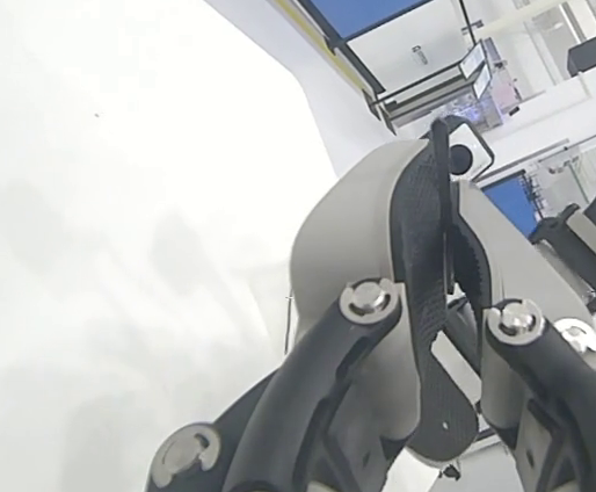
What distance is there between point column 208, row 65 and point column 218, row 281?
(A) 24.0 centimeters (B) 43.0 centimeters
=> A
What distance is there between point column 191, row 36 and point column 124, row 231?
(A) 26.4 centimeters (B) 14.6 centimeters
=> A
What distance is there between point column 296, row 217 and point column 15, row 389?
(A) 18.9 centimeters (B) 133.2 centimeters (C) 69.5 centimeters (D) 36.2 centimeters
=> D
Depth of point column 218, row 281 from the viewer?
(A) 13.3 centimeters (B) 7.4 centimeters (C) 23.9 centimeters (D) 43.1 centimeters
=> D
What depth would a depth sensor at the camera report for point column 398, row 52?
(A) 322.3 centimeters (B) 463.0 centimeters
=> A
